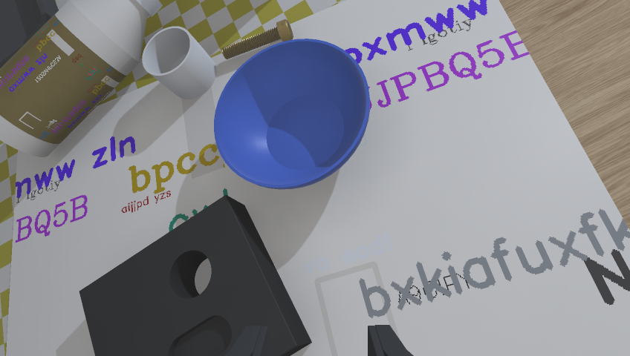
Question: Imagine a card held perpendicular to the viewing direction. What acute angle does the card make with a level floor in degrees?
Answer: 25

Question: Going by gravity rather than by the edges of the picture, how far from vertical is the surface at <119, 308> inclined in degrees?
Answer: 90

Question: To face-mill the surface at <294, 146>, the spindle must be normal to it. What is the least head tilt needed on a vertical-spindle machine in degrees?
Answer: 0

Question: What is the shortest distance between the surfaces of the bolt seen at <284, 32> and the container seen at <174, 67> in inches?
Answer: 0.5

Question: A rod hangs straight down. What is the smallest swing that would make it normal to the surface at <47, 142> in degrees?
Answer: 76

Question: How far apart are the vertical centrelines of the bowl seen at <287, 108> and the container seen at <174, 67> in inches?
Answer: 4.6

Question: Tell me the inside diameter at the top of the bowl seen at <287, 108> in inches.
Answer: 3.9

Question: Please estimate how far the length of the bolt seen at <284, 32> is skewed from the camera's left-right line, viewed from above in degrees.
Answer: 11

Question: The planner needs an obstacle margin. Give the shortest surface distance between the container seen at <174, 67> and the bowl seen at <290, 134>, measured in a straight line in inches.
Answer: 1.7

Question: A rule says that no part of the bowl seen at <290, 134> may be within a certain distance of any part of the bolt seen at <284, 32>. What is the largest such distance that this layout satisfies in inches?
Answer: 1.3

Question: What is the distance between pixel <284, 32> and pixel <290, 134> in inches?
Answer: 3.2

